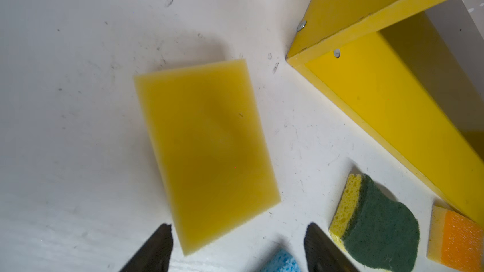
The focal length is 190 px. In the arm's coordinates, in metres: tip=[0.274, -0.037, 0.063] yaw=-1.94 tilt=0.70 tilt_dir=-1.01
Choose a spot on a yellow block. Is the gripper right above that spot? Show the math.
Yellow block: pixel (206, 150)
Going straight down, the gripper lands at: (204, 199)
Gap right in the image ≈ -0.007 m
Gap up in the image ≈ 0.036 m
Image right, in the arm's axes = (cos(yaw), sin(yaw)) = (cos(-1.94), sin(-1.94)) = (-0.361, -0.933)
Image up, in the arm's axes = (-sin(yaw), cos(yaw)) = (0.933, -0.361)
Move = gap right × image right + gap up × image up = -0.007 × (-0.361, -0.933) + 0.036 × (0.933, -0.361) = (0.036, -0.006) m
New position = tip + move = (0.274, -0.037) + (0.036, -0.006) = (0.310, -0.043) m
Distance to move = √(0.036² + (-0.006)²) = 0.036 m
Lined up (within 0.02 m)? 0.036 ≥ 0.02, so no
